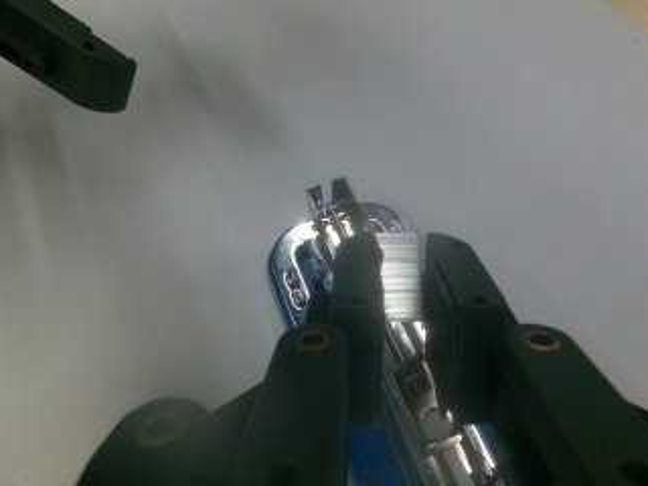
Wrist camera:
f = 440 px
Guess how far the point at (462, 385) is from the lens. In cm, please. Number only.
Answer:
7.4
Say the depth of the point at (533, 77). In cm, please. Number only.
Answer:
23.1
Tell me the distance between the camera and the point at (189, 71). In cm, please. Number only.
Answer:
25.5
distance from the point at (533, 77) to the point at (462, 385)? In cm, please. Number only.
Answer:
21.4
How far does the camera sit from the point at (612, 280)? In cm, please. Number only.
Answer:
16.6
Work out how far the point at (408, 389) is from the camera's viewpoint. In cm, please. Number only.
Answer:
10.4
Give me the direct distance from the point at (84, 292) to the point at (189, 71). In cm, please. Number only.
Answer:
13.8
